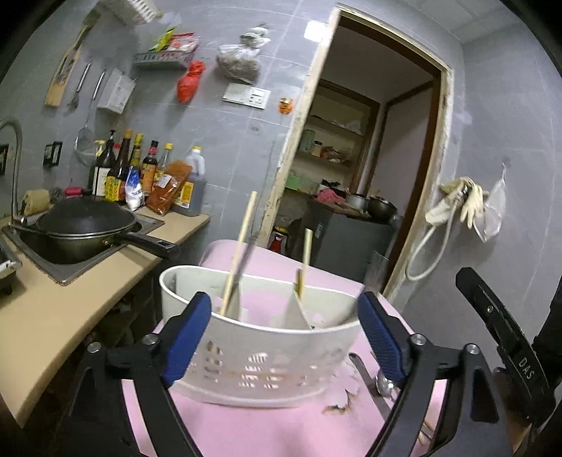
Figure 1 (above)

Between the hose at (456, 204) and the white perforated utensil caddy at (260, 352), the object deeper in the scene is the hose.
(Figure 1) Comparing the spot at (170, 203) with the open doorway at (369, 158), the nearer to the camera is the spot at (170, 203).
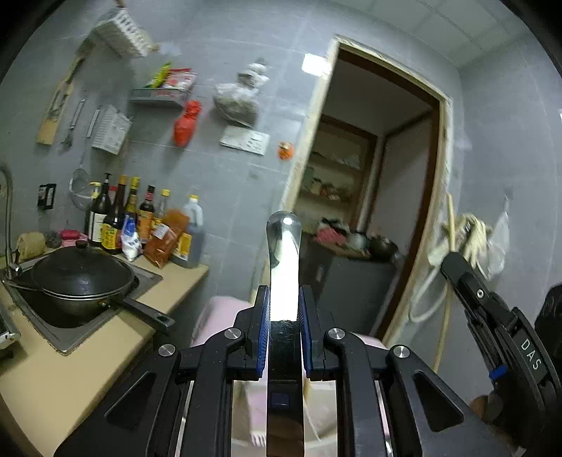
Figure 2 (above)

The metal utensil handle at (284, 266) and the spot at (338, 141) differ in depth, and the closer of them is the metal utensil handle at (284, 266).
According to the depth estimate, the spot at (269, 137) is 29.9 in from the camera.
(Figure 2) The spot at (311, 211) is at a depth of 84.9 in.
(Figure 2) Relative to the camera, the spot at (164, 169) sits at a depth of 29.2 in.
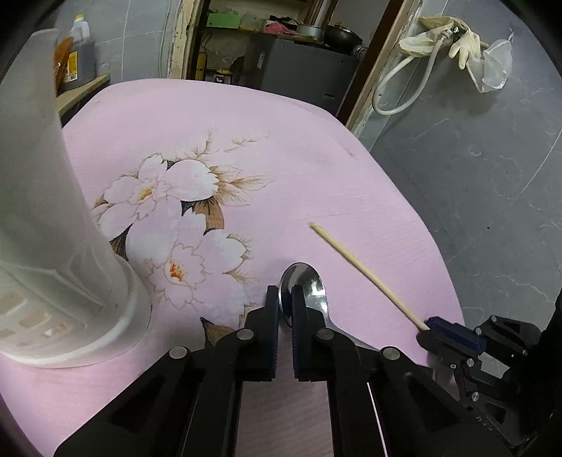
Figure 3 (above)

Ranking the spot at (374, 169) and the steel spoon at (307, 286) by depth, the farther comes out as the spot at (374, 169).
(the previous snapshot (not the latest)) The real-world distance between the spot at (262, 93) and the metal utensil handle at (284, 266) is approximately 33.5 in.
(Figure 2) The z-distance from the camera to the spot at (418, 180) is 48.8 in.
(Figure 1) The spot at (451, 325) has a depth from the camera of 25.7 in.
